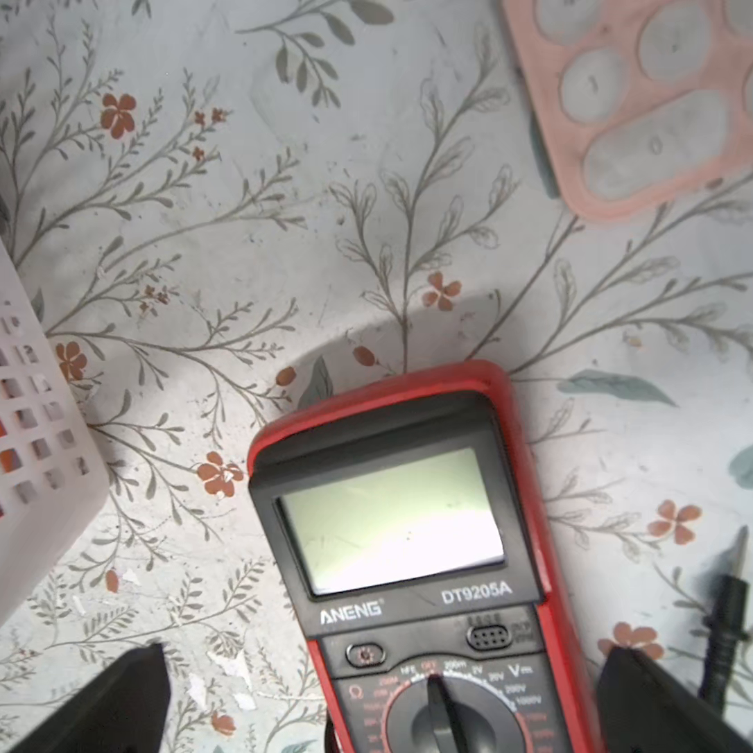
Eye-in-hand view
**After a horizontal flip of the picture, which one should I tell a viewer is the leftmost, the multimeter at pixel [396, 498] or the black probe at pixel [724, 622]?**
The black probe.

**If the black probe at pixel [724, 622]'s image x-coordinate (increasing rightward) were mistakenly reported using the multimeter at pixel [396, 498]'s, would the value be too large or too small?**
Too small.

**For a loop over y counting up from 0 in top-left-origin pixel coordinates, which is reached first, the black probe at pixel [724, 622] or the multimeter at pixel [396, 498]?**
The multimeter.

